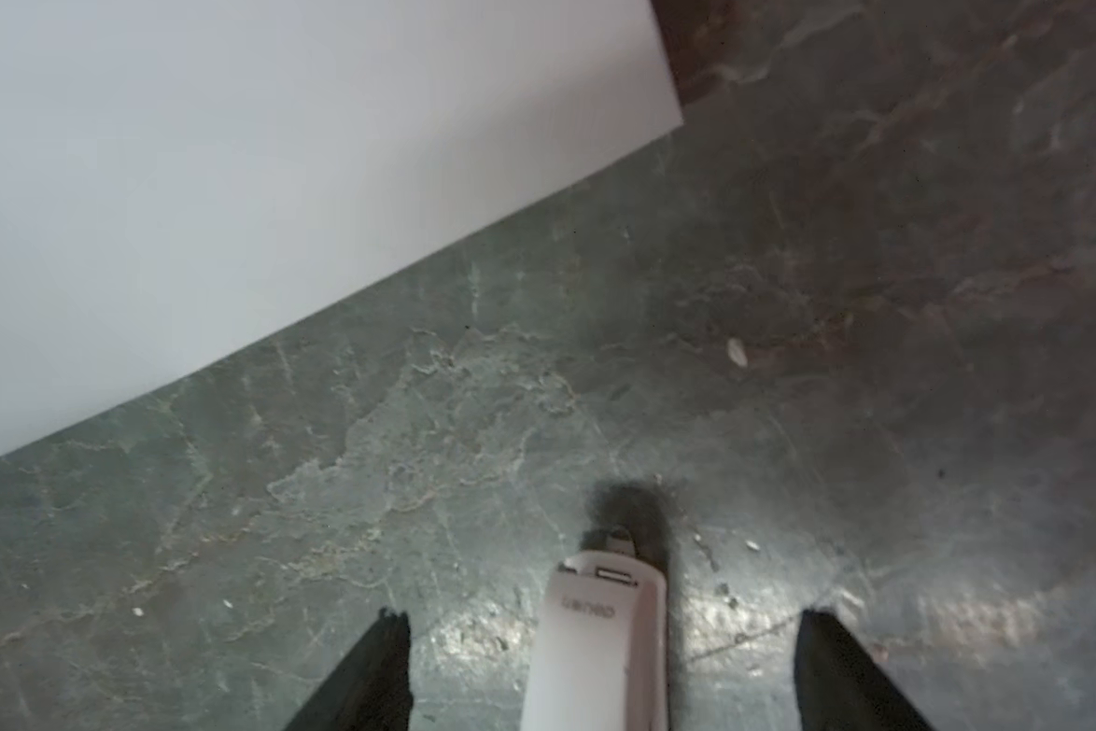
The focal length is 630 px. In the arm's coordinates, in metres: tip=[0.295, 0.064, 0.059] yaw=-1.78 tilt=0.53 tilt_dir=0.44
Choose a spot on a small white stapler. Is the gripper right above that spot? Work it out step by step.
Small white stapler: pixel (595, 709)
Going straight down, the gripper lands at: (672, 527)
Gap right in the picture ≈ -0.008 m
Gap up in the picture ≈ -0.022 m
Picture right, in the arm's axes = (cos(yaw), sin(yaw)) = (cos(-1.78), sin(-1.78)) = (-0.208, -0.978)
Picture up, in the arm's axes = (-sin(yaw), cos(yaw)) = (0.978, -0.208)
Move = gap right × picture right + gap up × picture up = -0.008 × (-0.208, -0.978) + (-0.022) × (0.978, -0.208) = (-0.020, 0.012) m
Target = tip + move = (0.295, 0.064) + (-0.020, 0.012) = (0.275, 0.076) m
Length of the move = √((-0.020)² + 0.012²) = 0.023 m
Lined up (within 0.02 m)? 0.023 ≥ 0.02, so no
